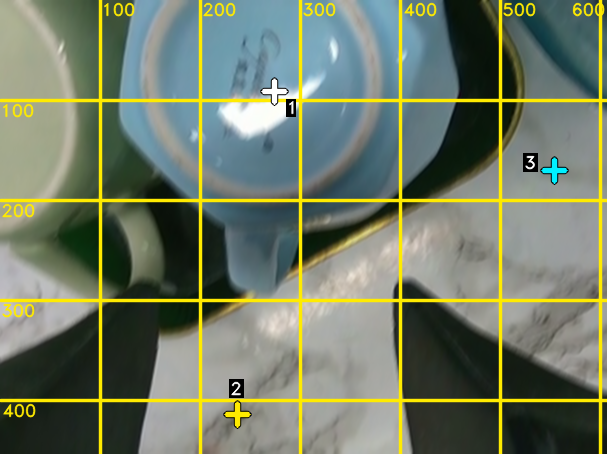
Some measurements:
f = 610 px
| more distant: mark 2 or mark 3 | mark 2 |
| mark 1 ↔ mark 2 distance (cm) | 19.9 |
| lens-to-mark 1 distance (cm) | 11.6 |
